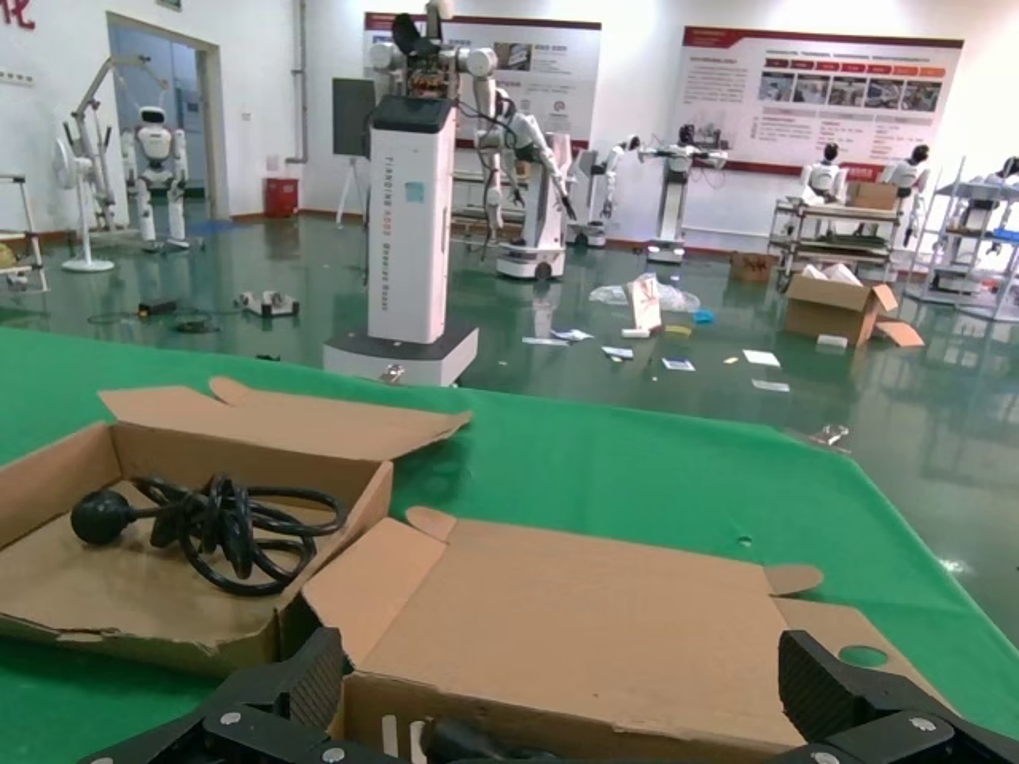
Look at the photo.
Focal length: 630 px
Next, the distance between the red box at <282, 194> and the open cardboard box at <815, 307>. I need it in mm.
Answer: 5468 mm.
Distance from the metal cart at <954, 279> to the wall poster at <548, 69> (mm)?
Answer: 4472 mm.
